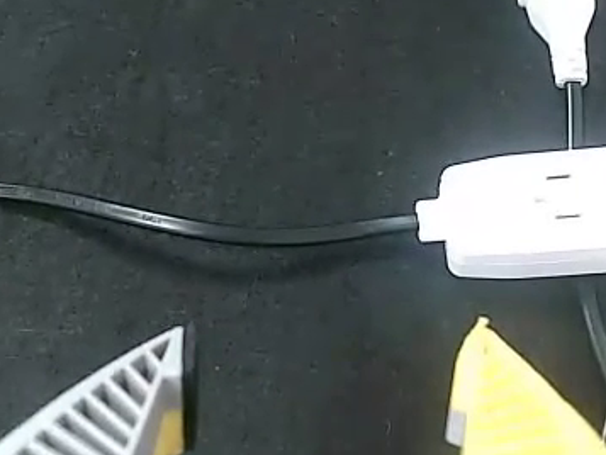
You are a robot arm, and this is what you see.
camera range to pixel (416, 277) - 22 cm
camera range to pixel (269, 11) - 26 cm
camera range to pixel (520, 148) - 24 cm
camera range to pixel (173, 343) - 12 cm
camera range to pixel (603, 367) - 21 cm
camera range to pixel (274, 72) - 25 cm
